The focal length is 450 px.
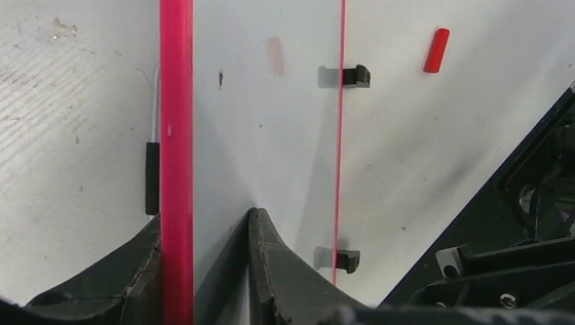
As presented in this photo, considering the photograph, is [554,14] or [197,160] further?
[554,14]

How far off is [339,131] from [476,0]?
0.644 ft

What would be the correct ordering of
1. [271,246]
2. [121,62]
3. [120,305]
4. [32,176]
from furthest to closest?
[121,62] → [32,176] → [271,246] → [120,305]

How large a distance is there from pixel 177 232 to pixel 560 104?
0.529 metres

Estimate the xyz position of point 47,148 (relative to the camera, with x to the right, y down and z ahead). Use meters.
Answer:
(-0.161, -0.010, 0.279)

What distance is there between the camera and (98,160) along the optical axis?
0.295 metres

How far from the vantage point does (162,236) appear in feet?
0.324

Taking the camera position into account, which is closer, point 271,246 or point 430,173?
point 271,246

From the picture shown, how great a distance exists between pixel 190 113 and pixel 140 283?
0.037 m

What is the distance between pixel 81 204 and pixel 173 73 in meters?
0.238

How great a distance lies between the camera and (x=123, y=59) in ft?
0.977

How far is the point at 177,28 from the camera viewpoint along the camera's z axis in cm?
9.1

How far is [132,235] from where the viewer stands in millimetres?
311

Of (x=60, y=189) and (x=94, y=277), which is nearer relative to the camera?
(x=94, y=277)

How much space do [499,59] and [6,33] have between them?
0.438m

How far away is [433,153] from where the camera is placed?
0.438 metres

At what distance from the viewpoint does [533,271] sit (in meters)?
0.188

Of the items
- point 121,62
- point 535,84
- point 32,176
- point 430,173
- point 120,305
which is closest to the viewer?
point 120,305

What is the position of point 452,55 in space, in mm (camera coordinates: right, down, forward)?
(152, -100, 438)

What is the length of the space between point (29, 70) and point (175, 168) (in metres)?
0.235

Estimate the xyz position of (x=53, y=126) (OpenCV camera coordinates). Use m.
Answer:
(-0.157, -0.024, 0.280)

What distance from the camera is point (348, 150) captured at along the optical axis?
394mm

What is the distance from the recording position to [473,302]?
0.202 meters
